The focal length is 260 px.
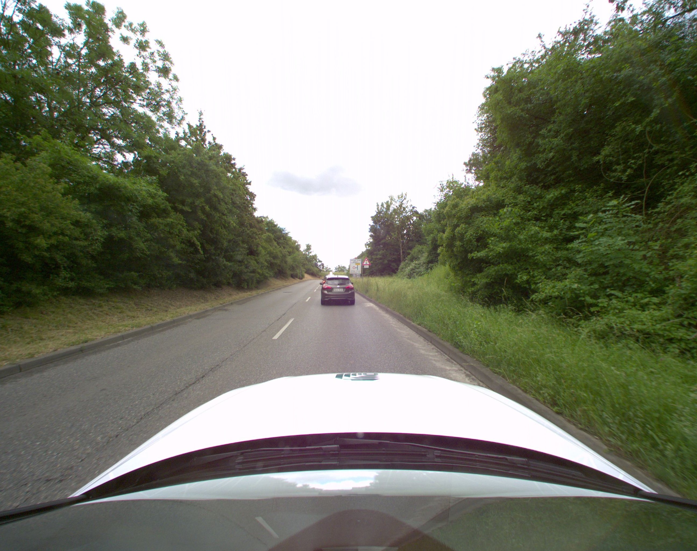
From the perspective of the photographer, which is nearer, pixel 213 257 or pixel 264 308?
pixel 264 308

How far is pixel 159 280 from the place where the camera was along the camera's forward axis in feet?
39.8

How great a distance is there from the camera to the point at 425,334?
20.6ft

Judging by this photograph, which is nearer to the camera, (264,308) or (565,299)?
(565,299)

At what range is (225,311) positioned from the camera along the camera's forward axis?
36.9ft

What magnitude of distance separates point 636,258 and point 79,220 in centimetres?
1286

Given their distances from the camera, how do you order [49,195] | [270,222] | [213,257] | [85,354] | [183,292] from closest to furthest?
1. [85,354]
2. [49,195]
3. [183,292]
4. [213,257]
5. [270,222]

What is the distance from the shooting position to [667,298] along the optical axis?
3.83 metres

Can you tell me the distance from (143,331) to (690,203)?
1225 centimetres

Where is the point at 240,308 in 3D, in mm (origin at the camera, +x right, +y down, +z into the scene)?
(-5242, 1579, 12104)

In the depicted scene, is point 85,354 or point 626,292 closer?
point 626,292

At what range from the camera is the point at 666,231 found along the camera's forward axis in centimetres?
515

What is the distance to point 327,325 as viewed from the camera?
7976 mm

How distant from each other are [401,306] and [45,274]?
10.6m

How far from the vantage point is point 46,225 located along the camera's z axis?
5966 mm

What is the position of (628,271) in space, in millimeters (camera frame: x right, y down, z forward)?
(4851, -36, 4607)

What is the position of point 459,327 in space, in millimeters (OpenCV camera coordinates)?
(2060, 1031, 5085)

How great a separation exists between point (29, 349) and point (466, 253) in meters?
10.3

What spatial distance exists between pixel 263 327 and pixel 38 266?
6.00 metres

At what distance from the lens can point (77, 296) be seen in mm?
8100

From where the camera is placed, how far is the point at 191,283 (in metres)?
14.6

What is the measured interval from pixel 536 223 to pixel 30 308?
13.4 metres

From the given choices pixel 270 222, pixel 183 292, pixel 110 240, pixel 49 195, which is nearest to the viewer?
pixel 49 195
